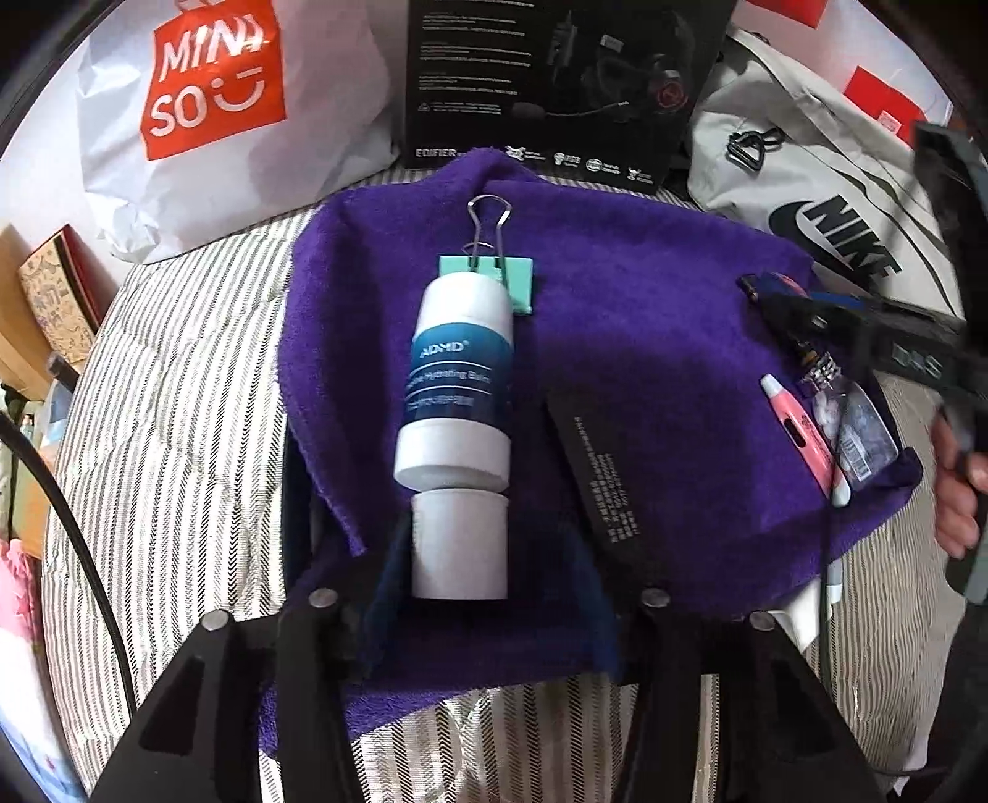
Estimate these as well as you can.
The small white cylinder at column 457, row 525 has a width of 2.7 centimeters.
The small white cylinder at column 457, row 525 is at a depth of 10.2 centimeters.
